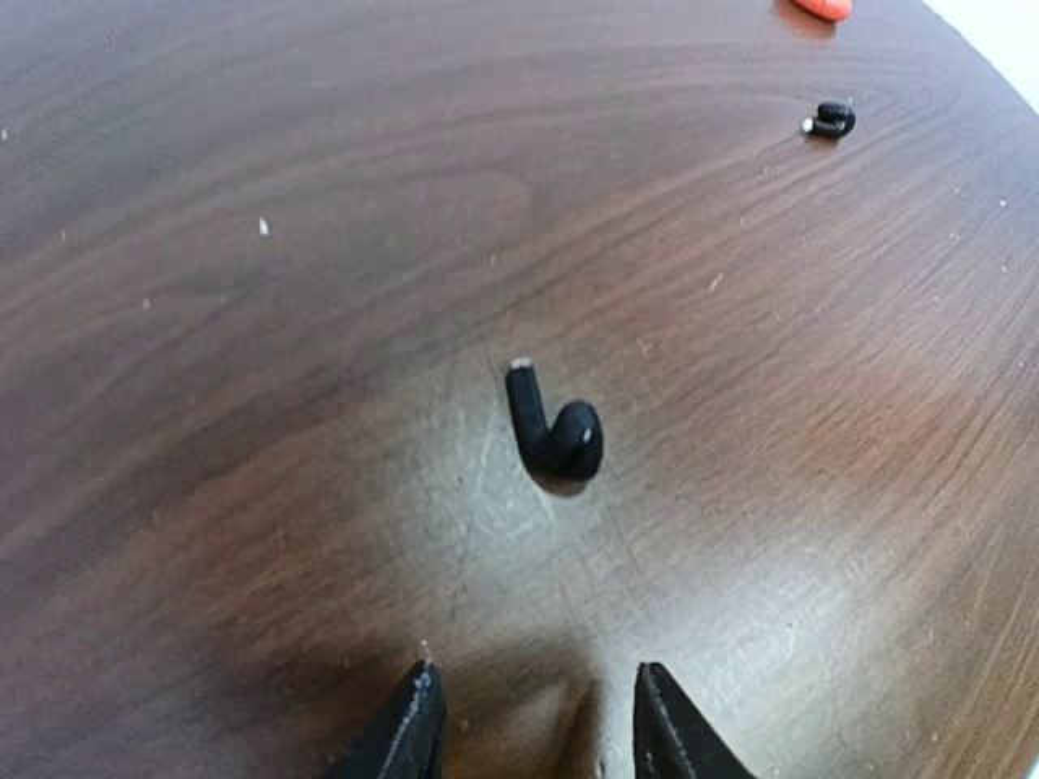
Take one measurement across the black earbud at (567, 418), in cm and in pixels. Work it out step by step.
True size ≈ 1.9 cm
Edge pixels: (514, 428), (597, 413)
Apparent size = √((597 − 514)² + (428 − 413)²) = 84 px
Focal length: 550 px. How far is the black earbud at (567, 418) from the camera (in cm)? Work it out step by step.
Distance from the camera = focal length × true size ÷ apparent size = 550 × 1.9 ÷ 84 = 12.4 cm
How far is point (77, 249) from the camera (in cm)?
12.0
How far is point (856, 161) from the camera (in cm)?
19.9
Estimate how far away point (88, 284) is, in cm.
11.7
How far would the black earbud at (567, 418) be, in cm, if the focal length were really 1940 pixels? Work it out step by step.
Distance from the camera = focal length × true size ÷ apparent size = 1940 × 1.9 ÷ 84 = 43.9 cm
